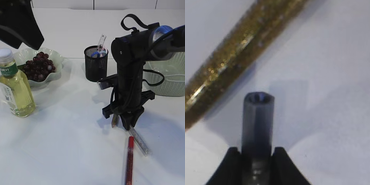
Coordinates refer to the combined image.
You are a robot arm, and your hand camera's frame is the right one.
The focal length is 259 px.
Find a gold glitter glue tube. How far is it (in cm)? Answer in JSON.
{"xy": [240, 50], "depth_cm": 9.0}
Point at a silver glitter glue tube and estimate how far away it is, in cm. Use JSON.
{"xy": [257, 142], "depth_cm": 10.3}
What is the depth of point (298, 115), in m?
0.118
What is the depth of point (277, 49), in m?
0.103
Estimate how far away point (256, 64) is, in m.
0.106
